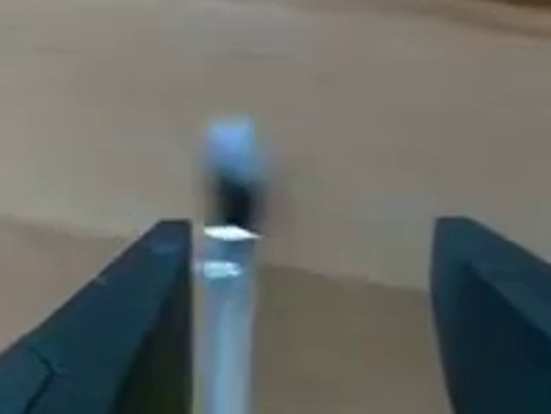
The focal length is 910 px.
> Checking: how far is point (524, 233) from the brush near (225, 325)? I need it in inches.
1.7 in.
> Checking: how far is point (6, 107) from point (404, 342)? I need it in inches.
2.5 in.
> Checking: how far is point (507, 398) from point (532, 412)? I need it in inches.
0.2 in.
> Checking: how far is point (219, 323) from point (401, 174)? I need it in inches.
1.3 in.
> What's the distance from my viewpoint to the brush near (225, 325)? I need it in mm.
129 mm.
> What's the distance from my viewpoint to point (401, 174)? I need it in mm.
121 mm.
